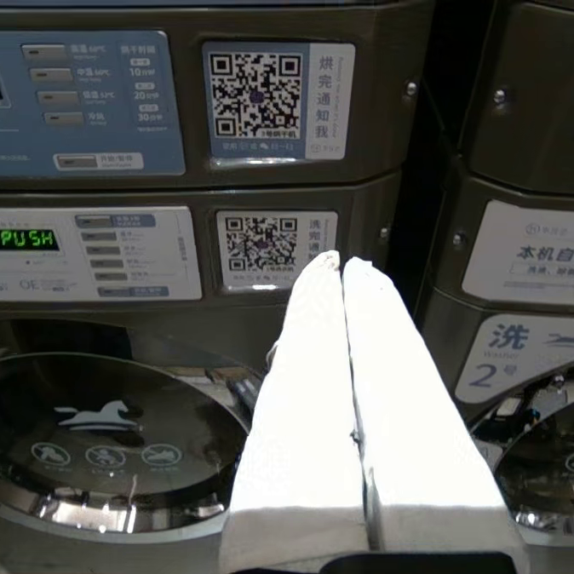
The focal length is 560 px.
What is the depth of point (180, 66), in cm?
36.4
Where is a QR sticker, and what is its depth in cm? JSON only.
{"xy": [257, 86], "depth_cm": 37.7}
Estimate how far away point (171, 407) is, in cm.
68.5
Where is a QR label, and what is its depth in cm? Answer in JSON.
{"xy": [272, 239], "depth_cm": 47.7}
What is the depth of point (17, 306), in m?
0.517
